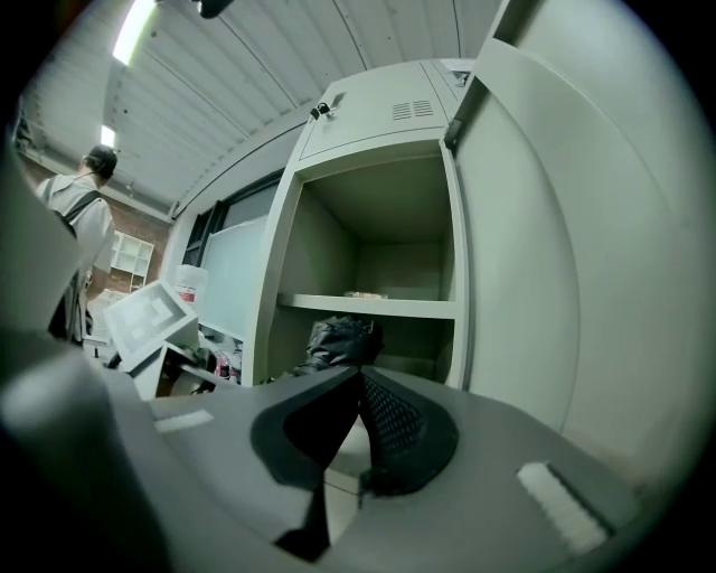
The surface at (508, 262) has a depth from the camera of 96 millimetres.
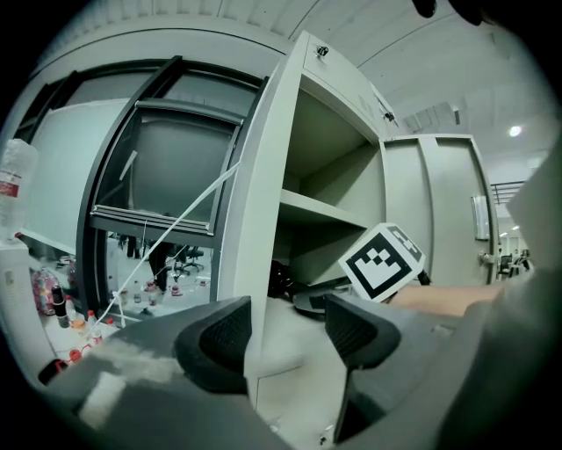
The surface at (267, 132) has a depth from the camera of 117 millimetres.
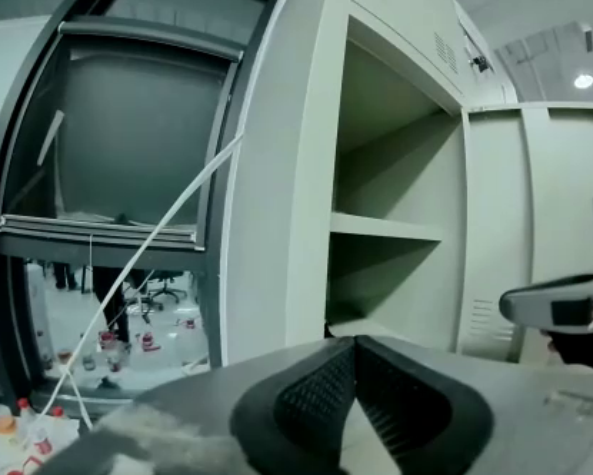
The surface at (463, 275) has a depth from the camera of 268 millimetres.
